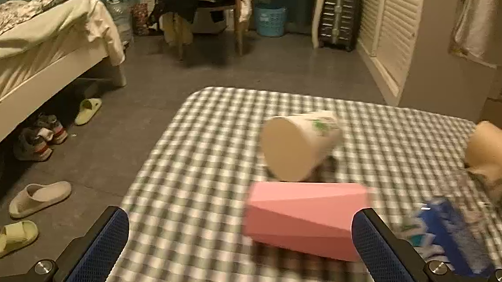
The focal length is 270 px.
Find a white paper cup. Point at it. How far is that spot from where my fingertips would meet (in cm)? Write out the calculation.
Where the fingertips would meet: pixel (239, 203), depth ≈ 13.1 cm
White paper cup: pixel (297, 143), depth ≈ 26.3 cm
Forward = object depth - fingertip depth = 26.3 - 13.1 = 13.2 cm
Right of the fingertips ≈ 5.7 cm
Down from the fingertips ≈ -2.3 cm
Distance = sqrt(forward^2 + right^2 + down^2) = sqrt(13.2^2 + 5.7^2 + (-2.3)^2) = 14.6 cm
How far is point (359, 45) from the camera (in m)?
2.210
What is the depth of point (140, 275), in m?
0.194
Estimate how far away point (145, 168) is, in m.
0.299
